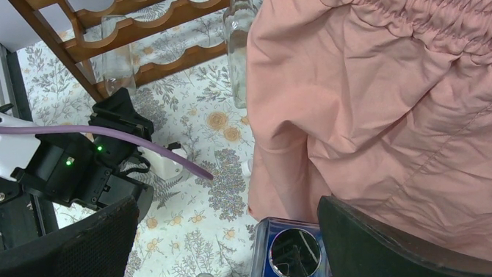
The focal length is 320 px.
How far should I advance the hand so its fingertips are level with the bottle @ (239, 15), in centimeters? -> 34.9 centimeters
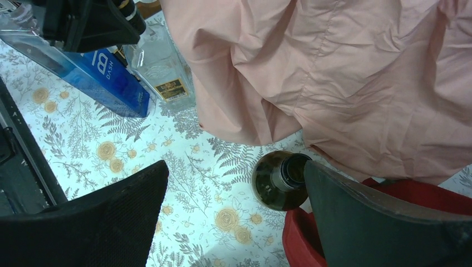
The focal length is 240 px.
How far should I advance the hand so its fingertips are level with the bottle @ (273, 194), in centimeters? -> 4.4 centimeters
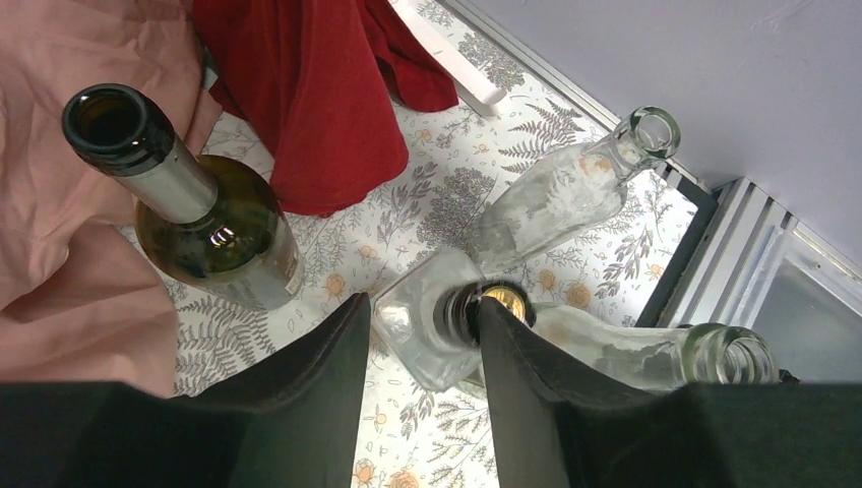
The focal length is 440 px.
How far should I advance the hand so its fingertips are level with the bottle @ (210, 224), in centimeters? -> 6.4 centimeters
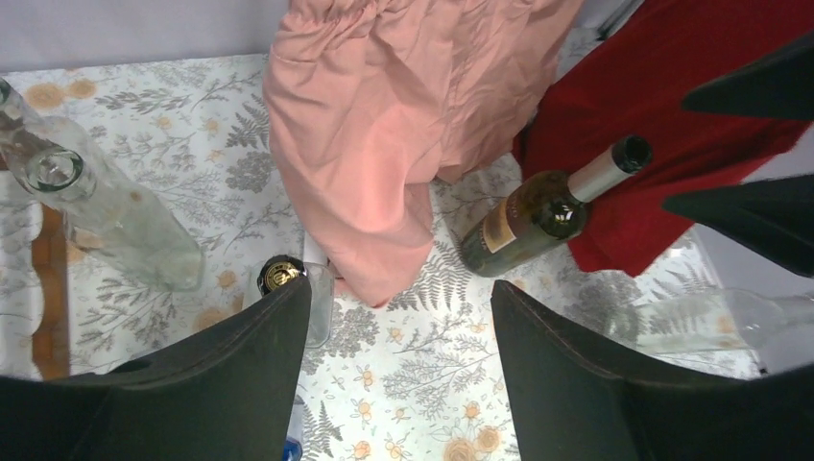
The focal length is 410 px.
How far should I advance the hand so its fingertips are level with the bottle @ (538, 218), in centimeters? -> 18.2 centimeters
